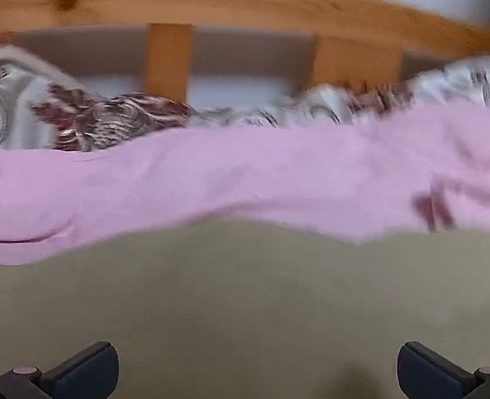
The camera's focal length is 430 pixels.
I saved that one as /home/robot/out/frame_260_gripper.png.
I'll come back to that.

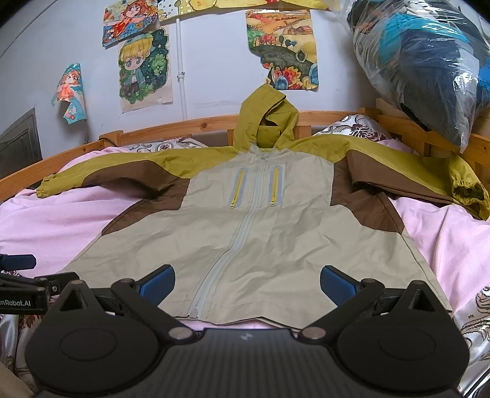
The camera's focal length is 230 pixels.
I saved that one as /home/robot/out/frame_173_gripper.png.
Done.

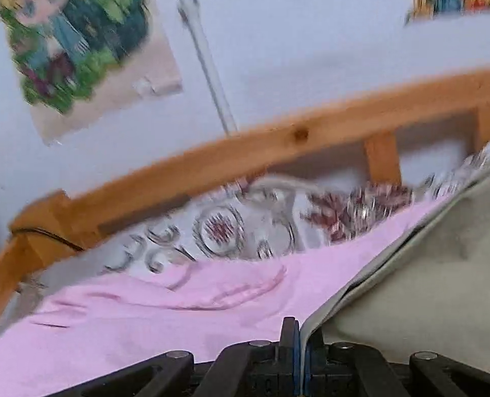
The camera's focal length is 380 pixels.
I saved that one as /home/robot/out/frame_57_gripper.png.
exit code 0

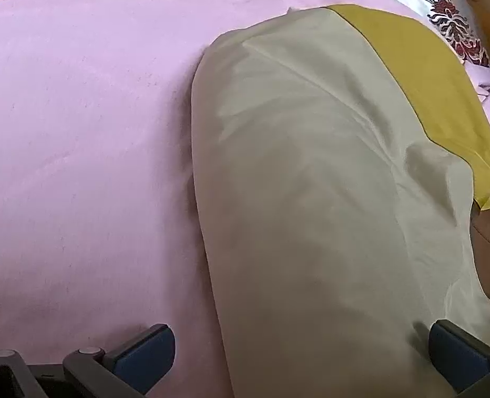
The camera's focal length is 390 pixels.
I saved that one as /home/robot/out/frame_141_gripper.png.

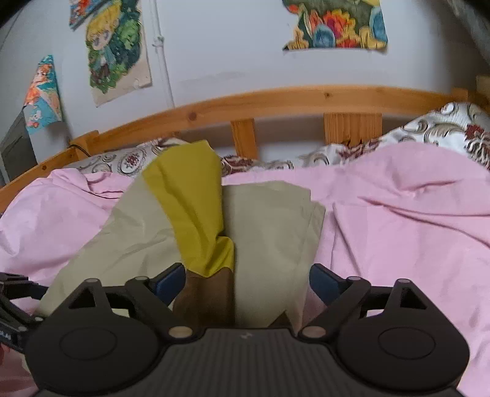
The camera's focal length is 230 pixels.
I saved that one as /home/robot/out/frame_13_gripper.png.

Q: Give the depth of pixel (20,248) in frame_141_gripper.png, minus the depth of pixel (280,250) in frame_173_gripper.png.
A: -16 cm
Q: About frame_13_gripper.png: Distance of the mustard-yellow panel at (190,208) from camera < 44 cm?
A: yes
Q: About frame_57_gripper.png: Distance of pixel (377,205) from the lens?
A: 51 cm
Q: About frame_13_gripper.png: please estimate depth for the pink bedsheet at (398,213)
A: 23 cm
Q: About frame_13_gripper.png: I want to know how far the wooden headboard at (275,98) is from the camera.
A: 40 cm
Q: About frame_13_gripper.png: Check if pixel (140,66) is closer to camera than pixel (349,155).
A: no
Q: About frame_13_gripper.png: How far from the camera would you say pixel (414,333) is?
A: 5 cm
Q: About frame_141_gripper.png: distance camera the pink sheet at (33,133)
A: 21 cm
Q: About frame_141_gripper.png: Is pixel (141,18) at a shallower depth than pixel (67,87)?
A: no
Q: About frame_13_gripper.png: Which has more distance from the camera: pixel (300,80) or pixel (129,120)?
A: pixel (129,120)
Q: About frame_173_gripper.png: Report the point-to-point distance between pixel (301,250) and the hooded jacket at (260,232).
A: 8 cm
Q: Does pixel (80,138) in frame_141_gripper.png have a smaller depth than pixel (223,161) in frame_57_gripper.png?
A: yes
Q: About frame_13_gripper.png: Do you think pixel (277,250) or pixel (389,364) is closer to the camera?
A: pixel (389,364)
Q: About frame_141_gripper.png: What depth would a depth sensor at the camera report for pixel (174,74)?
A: 27 cm
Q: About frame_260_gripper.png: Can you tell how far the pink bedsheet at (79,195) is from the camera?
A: 34 cm
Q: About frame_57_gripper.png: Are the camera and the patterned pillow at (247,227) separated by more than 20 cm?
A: yes
